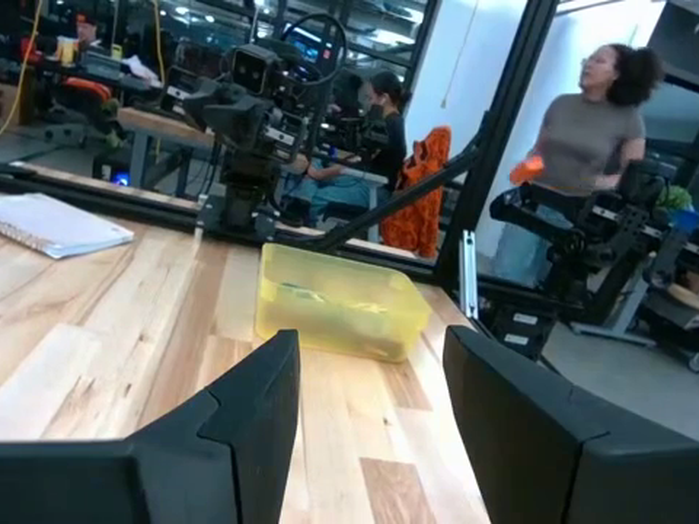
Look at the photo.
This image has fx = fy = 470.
In this photo, of the spot at pixel x=93, y=261 and the spot at pixel x=487, y=152, the more distant one is the spot at pixel x=487, y=152.
The distance of the spot at pixel x=76, y=96 from the spot at pixel x=31, y=296 is about 4.191 metres.
In the real scene, the spot at pixel x=249, y=440 and the spot at pixel x=61, y=318 are separated by 0.435 metres, point to point.
Of the pair the spot at pixel x=249, y=440 and the spot at pixel x=457, y=360, the one farther out is the spot at pixel x=457, y=360.
